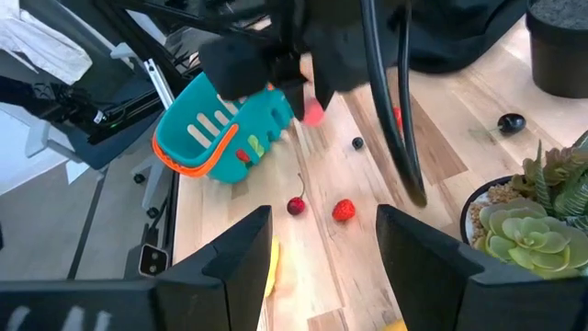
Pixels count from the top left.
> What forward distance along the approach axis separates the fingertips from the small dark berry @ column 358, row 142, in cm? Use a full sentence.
For the fingertips to be even with the small dark berry @ column 358, row 142, the arm must advance 29.5 cm.
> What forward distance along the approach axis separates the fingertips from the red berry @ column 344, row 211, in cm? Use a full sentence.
For the fingertips to be even with the red berry @ column 344, row 211, the arm must advance 20.7 cm.
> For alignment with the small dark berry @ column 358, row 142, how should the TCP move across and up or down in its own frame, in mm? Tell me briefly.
You'd move 69 mm right and 56 mm down.
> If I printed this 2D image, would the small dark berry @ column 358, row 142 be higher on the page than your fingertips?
Yes.
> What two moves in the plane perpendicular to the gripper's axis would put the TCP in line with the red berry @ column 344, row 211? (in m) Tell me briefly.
Shift 0.040 m right and 0.113 m down.
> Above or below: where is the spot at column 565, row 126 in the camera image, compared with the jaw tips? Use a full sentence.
In the camera image, the spot at column 565, row 126 is above the jaw tips.
